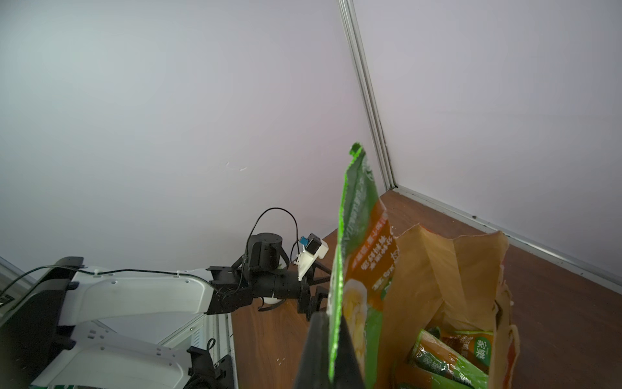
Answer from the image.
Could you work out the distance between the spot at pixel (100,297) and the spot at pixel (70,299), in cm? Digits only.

3.0

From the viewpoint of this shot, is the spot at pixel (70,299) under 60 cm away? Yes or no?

yes

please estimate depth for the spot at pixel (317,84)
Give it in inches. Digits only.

25.6

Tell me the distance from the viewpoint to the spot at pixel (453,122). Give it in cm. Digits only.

51.7

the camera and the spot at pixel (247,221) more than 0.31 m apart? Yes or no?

yes

